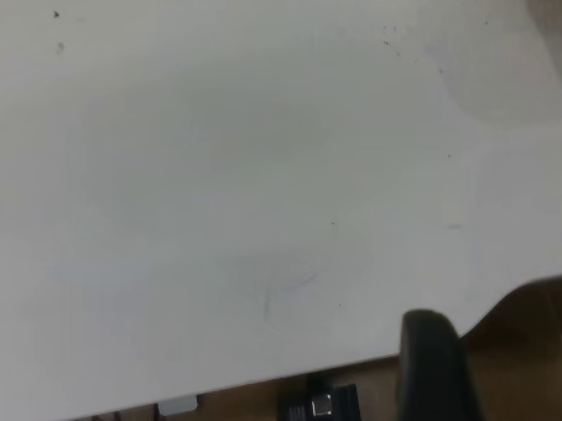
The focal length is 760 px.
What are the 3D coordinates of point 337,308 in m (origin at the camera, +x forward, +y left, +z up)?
(0.371, -0.027, -0.048)

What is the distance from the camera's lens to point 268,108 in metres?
0.406

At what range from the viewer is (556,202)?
379mm

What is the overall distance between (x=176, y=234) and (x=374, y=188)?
10.4 centimetres

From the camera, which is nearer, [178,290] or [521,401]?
[178,290]

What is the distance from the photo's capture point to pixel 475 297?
1.205ft

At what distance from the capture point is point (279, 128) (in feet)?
1.318

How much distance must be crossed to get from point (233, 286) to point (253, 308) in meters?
0.015

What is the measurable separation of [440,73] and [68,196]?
0.207 m

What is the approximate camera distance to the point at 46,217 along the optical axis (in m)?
0.396

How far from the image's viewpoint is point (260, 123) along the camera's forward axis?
0.404 metres

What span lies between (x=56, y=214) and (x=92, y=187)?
23 millimetres

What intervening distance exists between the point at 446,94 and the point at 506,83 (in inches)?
1.27

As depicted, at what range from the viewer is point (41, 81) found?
0.420 m

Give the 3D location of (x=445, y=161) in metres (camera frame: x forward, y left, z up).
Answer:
(0.390, -0.085, 0.025)

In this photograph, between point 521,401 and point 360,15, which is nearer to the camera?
point 360,15

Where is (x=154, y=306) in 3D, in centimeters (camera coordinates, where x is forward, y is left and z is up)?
(37.8, 6.3, -4.7)

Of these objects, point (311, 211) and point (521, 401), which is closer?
point (311, 211)

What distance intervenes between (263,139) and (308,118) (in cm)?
2.7

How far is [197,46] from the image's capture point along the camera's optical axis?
1.377 ft

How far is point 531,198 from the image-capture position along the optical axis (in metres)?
0.380
